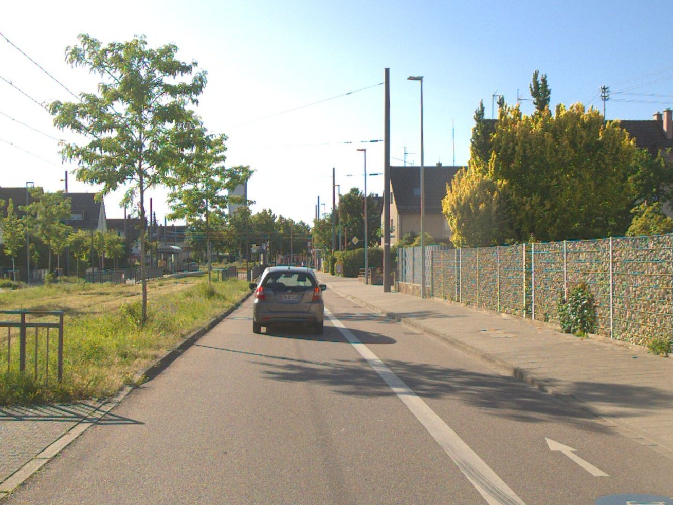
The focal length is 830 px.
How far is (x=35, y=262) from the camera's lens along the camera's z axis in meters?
77.4

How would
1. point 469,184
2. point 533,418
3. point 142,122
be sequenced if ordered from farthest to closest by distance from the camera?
point 469,184, point 142,122, point 533,418

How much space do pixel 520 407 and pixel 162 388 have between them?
15.0ft

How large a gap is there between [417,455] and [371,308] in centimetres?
2385

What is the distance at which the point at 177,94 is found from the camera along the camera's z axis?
1749 cm

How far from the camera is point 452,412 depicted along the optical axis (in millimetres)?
9269

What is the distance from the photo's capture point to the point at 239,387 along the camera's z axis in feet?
35.6

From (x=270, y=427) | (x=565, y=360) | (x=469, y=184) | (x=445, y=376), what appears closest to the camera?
(x=270, y=427)

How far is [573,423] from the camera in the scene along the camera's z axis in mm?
8685

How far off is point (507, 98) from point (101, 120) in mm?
18861

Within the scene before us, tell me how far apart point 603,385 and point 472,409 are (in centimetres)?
236

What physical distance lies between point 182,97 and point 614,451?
12867 millimetres

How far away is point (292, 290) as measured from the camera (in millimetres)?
18476

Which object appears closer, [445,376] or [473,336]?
[445,376]

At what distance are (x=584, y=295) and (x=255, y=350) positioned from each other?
6680mm

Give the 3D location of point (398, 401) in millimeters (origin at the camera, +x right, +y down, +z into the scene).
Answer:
(745, 1705, 9975)

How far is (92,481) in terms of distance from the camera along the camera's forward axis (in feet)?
20.4

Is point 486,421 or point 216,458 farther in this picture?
point 486,421

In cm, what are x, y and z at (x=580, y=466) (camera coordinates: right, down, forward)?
(202, 168, 687)

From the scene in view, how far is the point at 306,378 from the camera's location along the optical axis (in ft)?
39.4

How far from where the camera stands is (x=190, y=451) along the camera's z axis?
23.6ft

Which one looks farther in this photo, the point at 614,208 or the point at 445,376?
the point at 614,208

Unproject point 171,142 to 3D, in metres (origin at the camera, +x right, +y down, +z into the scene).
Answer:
(-3.65, -2.31, 18.35)
